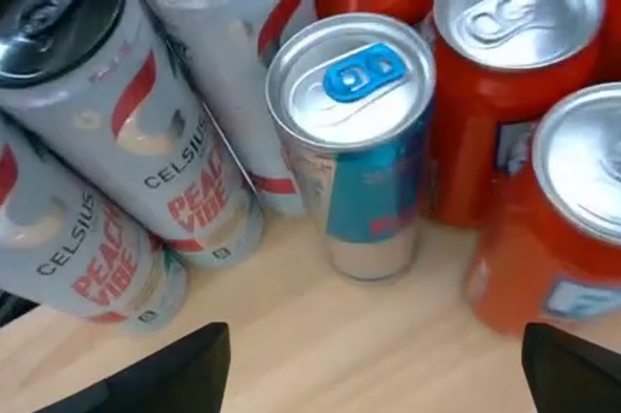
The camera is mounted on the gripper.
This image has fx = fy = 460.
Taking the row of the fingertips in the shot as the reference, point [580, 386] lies below it.
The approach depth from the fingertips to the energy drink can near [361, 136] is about 43 mm.
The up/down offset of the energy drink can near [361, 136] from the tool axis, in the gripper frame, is 44 mm up.
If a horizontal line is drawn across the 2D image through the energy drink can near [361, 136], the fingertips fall below it.
